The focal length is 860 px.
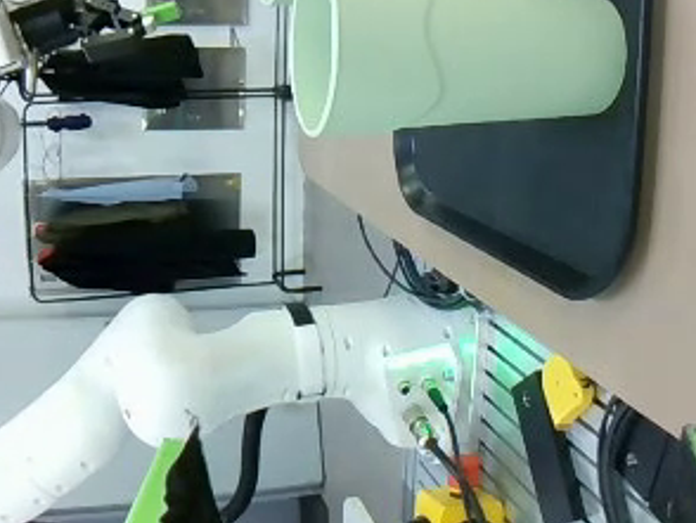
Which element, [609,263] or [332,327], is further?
[332,327]

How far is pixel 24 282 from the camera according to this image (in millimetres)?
4065

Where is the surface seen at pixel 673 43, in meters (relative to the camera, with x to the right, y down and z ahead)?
(0.155, -0.104, 0.380)

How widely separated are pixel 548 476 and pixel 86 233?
3.479 metres

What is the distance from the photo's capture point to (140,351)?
91.2 cm

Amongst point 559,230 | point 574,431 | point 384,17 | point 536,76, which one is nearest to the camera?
point 384,17

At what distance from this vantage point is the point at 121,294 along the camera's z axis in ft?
13.686

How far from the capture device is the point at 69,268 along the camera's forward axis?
3962mm

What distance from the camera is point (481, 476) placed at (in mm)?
938

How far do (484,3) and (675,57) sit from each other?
96 millimetres

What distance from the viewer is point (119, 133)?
3998mm

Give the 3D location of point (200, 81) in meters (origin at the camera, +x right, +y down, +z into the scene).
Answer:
(-0.726, -0.862, 4.062)

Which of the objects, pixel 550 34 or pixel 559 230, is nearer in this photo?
pixel 550 34

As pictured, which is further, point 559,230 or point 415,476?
point 415,476

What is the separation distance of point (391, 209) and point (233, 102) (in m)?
3.474

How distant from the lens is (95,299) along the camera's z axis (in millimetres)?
4172

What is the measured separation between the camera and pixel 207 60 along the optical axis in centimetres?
405.2

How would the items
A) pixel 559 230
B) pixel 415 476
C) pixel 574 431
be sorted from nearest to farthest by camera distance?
pixel 559 230 → pixel 574 431 → pixel 415 476

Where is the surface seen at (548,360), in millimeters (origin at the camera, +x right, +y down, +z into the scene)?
(183, 93, 776)

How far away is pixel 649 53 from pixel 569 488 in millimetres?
491

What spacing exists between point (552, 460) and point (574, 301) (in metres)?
0.348

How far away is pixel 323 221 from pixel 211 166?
0.608m

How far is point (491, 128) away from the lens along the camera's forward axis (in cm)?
56.6
